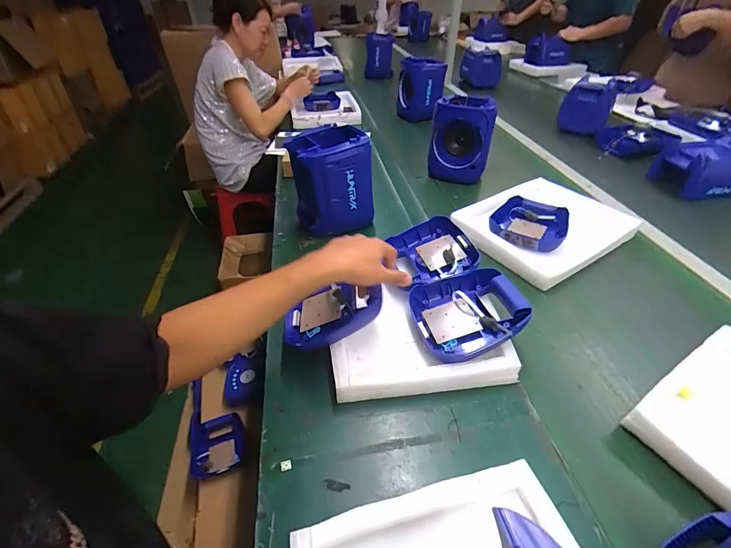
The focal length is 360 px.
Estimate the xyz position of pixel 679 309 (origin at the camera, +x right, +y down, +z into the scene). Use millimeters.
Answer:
(618, 70, 717)

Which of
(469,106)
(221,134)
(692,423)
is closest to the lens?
(692,423)

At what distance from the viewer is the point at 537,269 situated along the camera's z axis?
773 mm

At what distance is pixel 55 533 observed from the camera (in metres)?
0.22

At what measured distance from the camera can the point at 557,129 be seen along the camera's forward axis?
148.2 cm

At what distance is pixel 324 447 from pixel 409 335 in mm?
226

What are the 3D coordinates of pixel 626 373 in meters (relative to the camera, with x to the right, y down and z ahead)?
(0.432, 0.164, 0.602)

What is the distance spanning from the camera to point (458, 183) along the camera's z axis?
1.14 m

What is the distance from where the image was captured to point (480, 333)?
1.990 feet

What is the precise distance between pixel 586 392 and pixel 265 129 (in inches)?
59.09

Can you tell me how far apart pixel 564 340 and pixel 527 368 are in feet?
0.31

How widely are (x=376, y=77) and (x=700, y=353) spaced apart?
2.20m

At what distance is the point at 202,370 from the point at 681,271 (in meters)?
0.98

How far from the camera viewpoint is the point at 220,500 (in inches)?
41.34

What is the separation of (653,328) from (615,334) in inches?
3.14

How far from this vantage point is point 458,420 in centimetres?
53.2

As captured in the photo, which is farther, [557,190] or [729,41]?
[729,41]

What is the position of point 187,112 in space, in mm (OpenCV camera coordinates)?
(-1087, -988, 2222)

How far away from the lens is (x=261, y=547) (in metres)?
0.42

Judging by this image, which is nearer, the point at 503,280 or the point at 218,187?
the point at 503,280

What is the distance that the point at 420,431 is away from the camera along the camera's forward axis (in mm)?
517

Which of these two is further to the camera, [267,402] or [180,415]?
[180,415]

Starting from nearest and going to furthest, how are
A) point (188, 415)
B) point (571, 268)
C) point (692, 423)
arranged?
1. point (692, 423)
2. point (571, 268)
3. point (188, 415)
